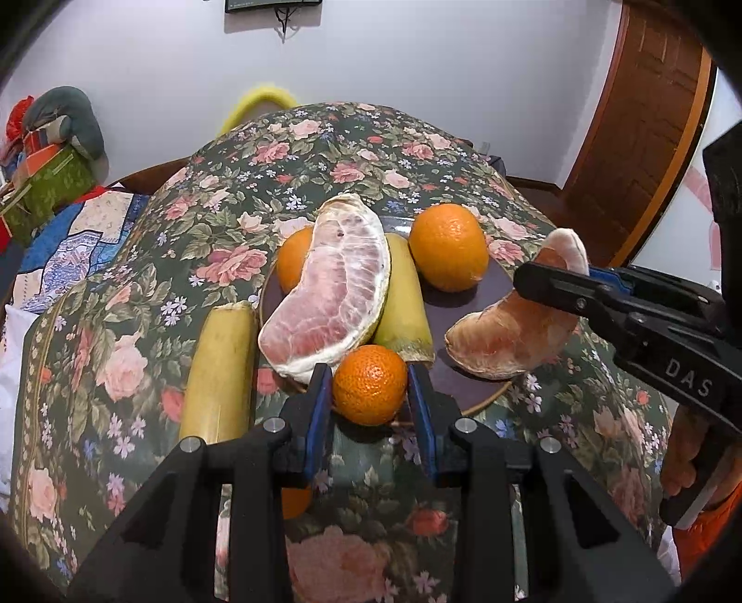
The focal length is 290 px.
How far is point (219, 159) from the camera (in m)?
0.40
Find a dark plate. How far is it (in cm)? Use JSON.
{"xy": [491, 288], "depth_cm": 21.9}
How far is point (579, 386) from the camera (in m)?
0.17
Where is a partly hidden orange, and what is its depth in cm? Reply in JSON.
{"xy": [294, 258], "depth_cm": 17.3}
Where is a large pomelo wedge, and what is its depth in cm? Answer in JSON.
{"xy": [327, 297], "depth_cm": 14.6}
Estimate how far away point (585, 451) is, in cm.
13.7
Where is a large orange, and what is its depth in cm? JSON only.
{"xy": [447, 245], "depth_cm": 18.3}
